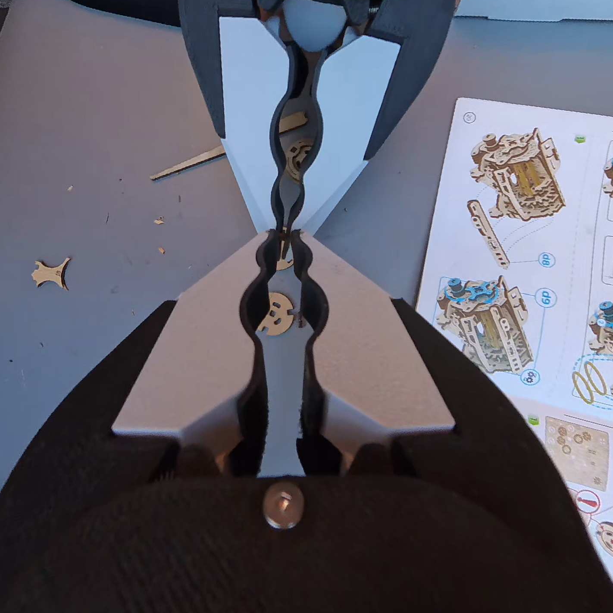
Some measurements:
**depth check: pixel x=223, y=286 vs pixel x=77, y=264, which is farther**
Pixel x=77, y=264.

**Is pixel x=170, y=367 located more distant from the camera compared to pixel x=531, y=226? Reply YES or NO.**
NO.

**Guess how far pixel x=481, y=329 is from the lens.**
Approximately 187 millimeters.

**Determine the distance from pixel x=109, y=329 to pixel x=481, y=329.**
Approximately 214 millimeters.

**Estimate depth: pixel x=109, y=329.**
Approximately 213 millimeters.

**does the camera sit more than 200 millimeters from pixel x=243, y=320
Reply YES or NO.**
NO.

